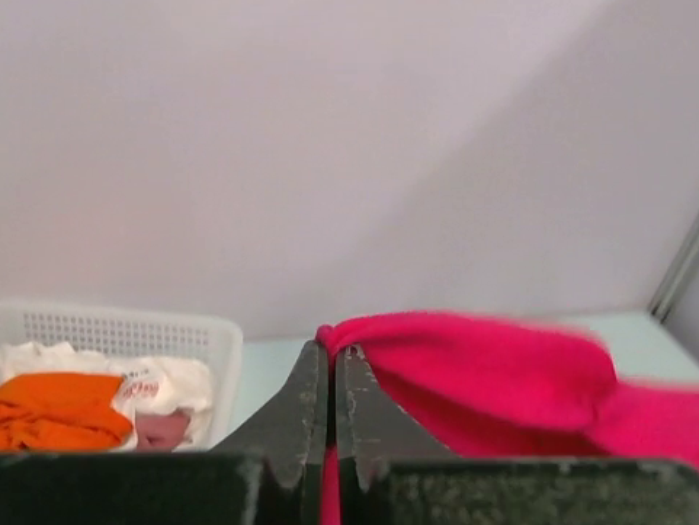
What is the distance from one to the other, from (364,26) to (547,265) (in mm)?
508

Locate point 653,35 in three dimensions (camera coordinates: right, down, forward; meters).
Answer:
(0.394, -0.294, 0.748)

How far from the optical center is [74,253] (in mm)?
722

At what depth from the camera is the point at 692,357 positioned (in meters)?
1.010

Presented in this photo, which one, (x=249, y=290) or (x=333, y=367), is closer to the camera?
(x=333, y=367)

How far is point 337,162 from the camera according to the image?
740 mm

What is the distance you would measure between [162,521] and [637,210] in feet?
3.335

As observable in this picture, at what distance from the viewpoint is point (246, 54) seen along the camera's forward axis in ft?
2.083

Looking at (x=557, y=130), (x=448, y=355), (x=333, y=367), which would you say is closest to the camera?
(x=333, y=367)

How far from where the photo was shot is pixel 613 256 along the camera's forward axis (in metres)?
0.973

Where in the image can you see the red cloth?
(494, 371)

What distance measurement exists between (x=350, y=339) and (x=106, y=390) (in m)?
0.578

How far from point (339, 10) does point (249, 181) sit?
0.227 meters

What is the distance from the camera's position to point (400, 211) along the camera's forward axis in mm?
811

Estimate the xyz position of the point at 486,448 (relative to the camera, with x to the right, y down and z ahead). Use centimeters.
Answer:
(4.2, 5.7, 17.3)

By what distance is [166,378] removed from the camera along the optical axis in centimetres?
70.4

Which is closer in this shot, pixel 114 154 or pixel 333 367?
pixel 333 367

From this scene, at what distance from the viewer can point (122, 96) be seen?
628 millimetres
